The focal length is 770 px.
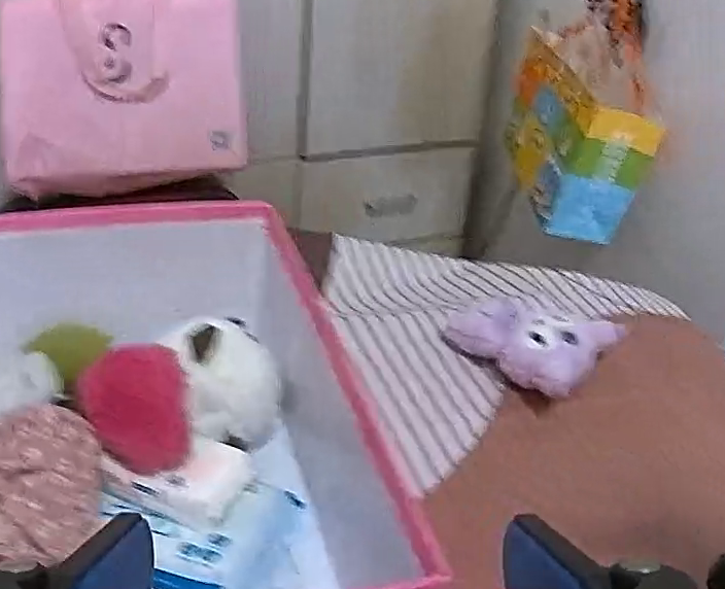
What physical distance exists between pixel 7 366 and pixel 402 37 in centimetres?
97.7

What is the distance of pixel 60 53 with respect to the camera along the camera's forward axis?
899 mm

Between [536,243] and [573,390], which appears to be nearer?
[573,390]

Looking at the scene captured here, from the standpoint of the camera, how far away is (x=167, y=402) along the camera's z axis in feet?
1.121

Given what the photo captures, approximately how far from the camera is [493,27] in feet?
4.200

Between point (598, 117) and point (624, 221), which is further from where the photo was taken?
point (624, 221)

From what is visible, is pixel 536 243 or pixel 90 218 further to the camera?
pixel 536 243

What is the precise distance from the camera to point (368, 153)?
51.21 inches

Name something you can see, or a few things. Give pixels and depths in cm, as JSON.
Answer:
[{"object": "white plush", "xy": [226, 373], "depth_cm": 38.9}]

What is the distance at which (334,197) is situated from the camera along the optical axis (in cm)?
131.4

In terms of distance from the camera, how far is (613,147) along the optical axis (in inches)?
36.49

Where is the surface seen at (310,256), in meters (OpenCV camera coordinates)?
(-0.046, -0.034, 0.679)

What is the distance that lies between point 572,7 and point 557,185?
317 mm

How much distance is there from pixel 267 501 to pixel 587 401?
0.804 ft

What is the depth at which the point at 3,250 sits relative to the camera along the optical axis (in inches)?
16.38

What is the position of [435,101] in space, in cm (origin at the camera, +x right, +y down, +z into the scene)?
(12.7, -33.6, 130.5)

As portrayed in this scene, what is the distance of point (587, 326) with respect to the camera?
0.521 meters

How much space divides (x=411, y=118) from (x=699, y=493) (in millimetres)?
972
